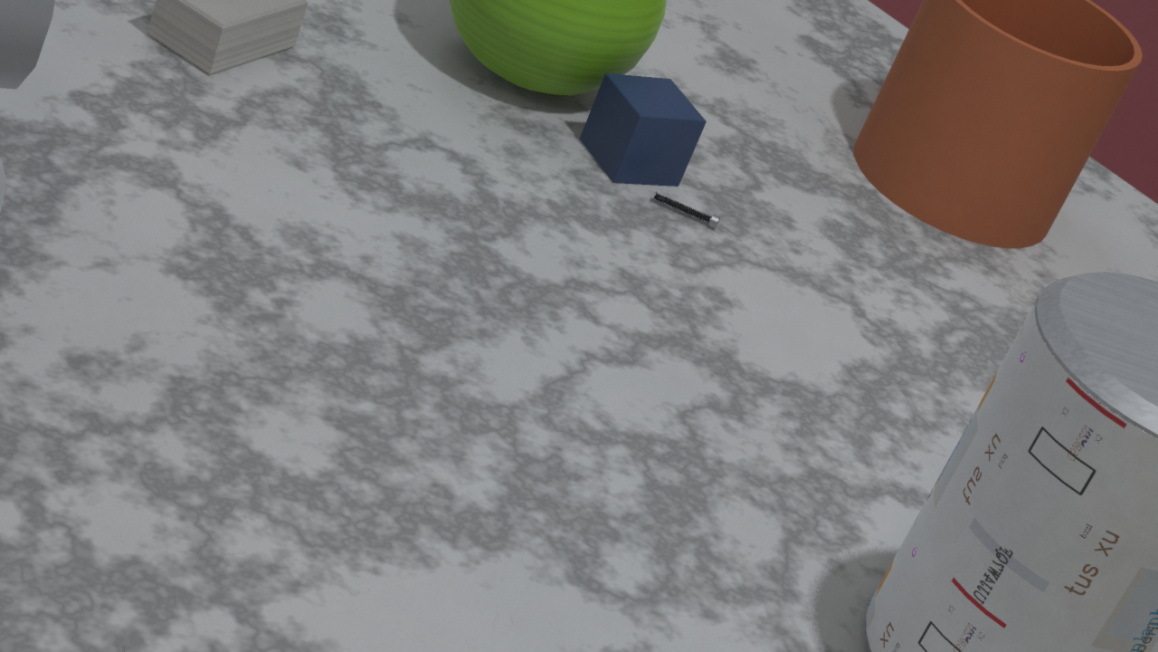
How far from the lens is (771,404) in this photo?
64.3cm

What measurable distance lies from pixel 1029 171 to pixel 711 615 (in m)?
0.284

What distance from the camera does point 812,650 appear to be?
0.551 metres

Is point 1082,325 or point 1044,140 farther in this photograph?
point 1044,140

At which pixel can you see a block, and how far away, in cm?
(642,129), 71.4 cm

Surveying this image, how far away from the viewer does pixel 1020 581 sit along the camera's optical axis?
0.509 m

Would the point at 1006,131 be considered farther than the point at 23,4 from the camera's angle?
Yes

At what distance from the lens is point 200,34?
685 mm

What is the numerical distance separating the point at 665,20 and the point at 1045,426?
1.279 feet

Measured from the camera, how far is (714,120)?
2.596 feet

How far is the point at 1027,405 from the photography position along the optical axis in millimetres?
503

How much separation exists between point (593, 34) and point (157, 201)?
174 mm

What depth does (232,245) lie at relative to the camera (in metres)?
0.613

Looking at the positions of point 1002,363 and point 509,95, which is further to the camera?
point 509,95

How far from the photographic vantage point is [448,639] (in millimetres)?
507

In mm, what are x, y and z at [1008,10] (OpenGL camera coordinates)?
(163, 120, -816)

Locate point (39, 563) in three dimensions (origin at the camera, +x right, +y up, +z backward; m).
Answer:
(-0.121, -0.053, -0.480)

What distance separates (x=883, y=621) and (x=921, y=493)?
0.090m
